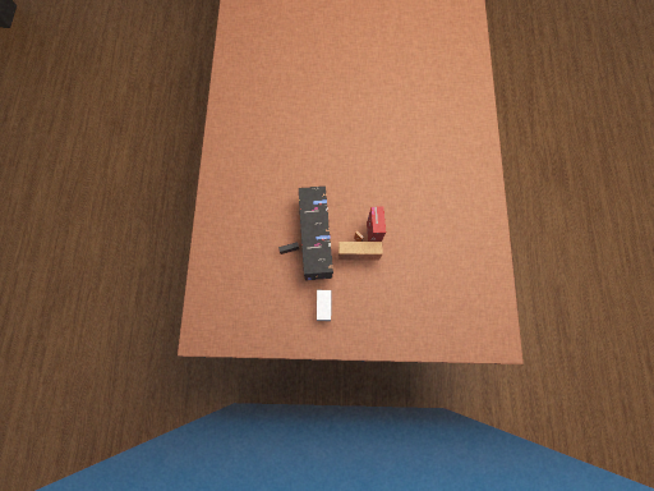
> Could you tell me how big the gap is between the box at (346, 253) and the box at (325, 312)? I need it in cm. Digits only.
10.0
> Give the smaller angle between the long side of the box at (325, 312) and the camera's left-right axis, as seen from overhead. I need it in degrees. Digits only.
89
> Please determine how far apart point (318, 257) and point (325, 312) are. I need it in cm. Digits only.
15.6
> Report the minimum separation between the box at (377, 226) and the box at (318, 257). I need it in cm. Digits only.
11.7
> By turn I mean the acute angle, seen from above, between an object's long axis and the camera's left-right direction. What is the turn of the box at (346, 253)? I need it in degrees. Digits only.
1
